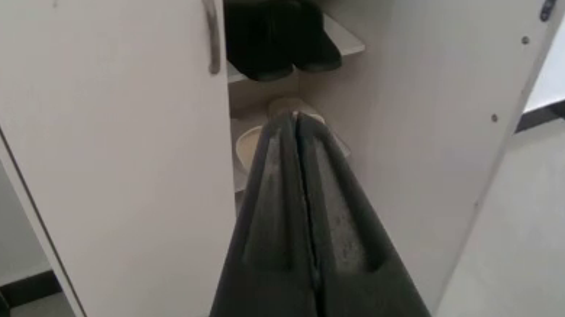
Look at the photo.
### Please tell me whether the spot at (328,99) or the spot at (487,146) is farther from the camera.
the spot at (328,99)

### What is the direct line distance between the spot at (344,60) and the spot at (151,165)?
roughly 13.4 inches

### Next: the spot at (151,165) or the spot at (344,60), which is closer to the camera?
the spot at (151,165)

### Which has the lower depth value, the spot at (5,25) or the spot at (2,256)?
the spot at (5,25)

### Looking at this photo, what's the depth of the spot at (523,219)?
roughly 44.9 inches

